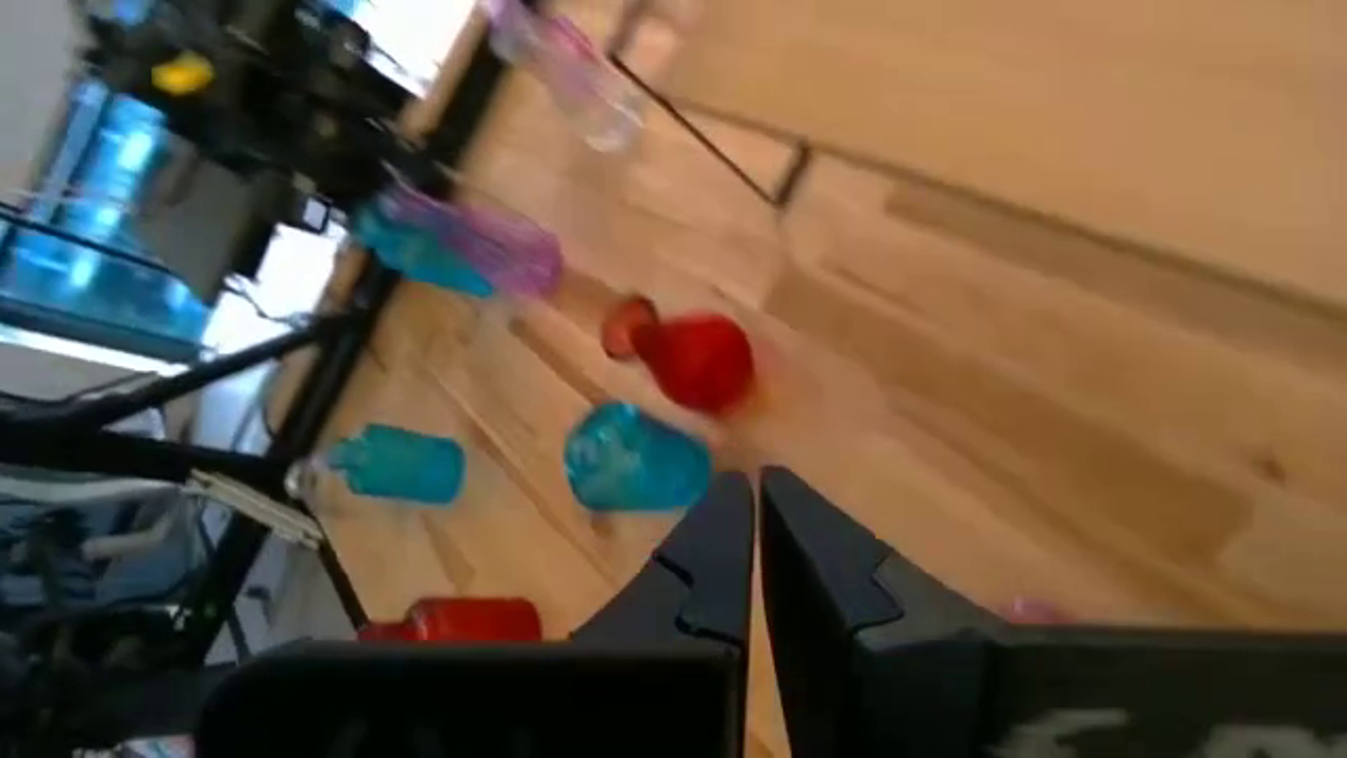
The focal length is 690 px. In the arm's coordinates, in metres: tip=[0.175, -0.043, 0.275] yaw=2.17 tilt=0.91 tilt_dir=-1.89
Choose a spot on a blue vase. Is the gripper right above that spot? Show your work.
Blue vase: pixel (638, 466)
Where the gripper would land: (1085, 571)
Error right in the picture ≈ -0.215 m
Error up in the picture ≈ 0.063 m
Picture right, in the arm's axes = (cos(yaw), sin(yaw)) = (cos(2.17), sin(2.17)) = (-0.564, 0.826)
Picture up, in the arm's axes = (-sin(yaw), cos(yaw)) = (-0.826, -0.564)
Move = error right × picture right + error up × picture up = -0.215 × (-0.564, 0.826) + 0.063 × (-0.826, -0.564) = (0.069, -0.213) m
Target = tip + move = (0.175, -0.043) + (0.069, -0.213) = (0.244, -0.256) m
Length of the move = √(0.069² + (-0.213)²) = 0.224 m
Lined up (within 0.02 m)? 0.224 ≥ 0.02, so no
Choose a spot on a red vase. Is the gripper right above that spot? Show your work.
Red vase: pixel (695, 350)
Where the gripper would land: (1085, 571)
Error right in the picture ≈ -0.193 m
Error up in the picture ≈ 0.140 m
Picture right, in the arm's axes = (cos(yaw), sin(yaw)) = (cos(2.17), sin(2.17)) = (-0.564, 0.826)
Picture up, in the arm's axes = (-sin(yaw), cos(yaw)) = (-0.826, -0.564)
Move = error right × picture right + error up × picture up = -0.193 × (-0.564, 0.826) + 0.140 × (-0.826, -0.564) = (-0.007, -0.238) m
Target = tip + move = (0.175, -0.043) + (-0.007, -0.238) = (0.168, -0.281) m
Length of the move = √((-0.007)² + (-0.238)²) = 0.238 m
Lined up (within 0.02 m)? 0.238 ≥ 0.02, so no
